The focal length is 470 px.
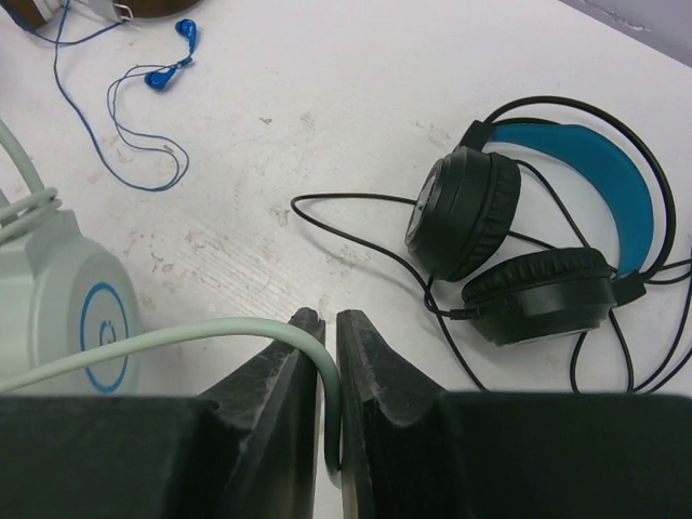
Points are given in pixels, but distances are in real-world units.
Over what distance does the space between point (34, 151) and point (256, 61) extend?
22.2 cm

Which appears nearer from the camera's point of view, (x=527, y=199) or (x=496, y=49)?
(x=527, y=199)

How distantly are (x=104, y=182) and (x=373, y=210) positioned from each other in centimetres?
24.2

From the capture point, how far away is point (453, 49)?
46.1 cm

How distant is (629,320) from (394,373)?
1.244 feet

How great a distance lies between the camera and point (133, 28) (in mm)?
458

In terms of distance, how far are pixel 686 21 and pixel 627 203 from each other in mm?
194

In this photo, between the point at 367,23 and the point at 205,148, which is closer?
the point at 205,148

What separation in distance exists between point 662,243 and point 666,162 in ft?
0.360

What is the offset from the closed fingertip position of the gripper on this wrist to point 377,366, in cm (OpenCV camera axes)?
(1.2, 0.3, -5.6)

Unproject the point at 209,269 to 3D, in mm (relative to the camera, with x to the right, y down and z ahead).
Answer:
(-116, 9, 395)

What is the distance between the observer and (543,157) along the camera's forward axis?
0.429 metres

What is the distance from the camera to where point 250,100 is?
440 mm

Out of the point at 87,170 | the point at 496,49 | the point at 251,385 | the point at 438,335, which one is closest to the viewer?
the point at 251,385

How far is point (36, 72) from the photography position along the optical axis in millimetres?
442

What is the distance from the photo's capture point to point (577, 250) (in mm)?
310

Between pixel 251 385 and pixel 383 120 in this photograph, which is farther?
pixel 383 120

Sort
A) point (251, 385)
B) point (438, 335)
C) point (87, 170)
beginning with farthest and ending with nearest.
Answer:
point (87, 170) > point (438, 335) > point (251, 385)

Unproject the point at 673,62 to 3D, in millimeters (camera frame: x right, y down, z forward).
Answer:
(324, -195, 464)

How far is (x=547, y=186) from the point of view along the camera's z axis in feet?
1.378

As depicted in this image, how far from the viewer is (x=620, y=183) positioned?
395 millimetres

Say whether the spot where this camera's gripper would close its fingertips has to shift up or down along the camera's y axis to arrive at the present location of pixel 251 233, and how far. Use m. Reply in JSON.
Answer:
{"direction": "up", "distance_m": 0.041}

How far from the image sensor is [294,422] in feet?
0.271

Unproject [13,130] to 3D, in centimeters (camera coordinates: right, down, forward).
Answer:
(-30.8, -12.0, 42.5)

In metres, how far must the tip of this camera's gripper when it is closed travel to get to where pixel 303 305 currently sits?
0.242

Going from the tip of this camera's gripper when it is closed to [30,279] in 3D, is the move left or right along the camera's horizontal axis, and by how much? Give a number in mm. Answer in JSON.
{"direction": "left", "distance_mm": 120}

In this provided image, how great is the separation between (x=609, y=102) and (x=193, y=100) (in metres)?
0.397
